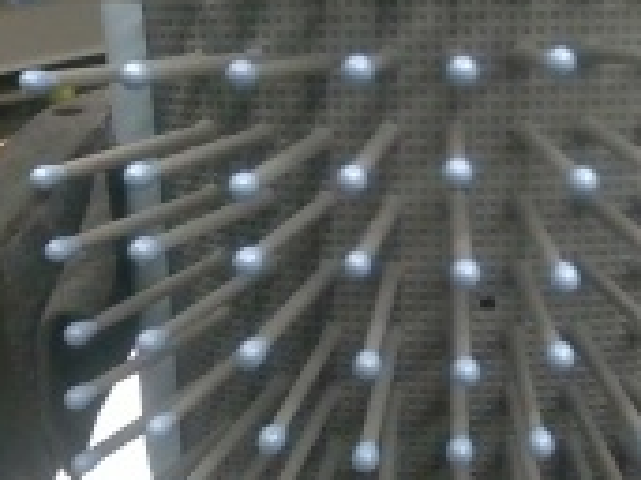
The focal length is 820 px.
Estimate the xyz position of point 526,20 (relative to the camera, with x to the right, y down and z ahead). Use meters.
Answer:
(0.022, -0.023, 0.084)

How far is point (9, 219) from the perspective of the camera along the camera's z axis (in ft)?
0.256

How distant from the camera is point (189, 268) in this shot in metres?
0.094

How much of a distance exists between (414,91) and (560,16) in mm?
18

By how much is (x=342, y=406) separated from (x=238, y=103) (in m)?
0.036

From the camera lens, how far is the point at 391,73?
0.284 feet

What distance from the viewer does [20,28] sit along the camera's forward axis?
69.24 inches

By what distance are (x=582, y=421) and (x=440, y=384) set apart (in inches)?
0.66

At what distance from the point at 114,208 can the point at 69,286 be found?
0.036 feet

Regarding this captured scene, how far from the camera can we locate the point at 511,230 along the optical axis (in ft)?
0.292

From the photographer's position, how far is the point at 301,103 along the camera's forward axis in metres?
0.089

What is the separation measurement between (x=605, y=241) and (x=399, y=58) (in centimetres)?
3.1

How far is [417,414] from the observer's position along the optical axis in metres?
0.095

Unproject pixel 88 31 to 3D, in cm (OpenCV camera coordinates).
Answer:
(-50.3, -45.9, 183.6)

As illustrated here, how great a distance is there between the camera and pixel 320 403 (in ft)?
0.306

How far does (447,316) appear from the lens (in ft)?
0.301

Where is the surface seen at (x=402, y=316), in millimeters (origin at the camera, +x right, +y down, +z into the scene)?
(10, 9, 92)
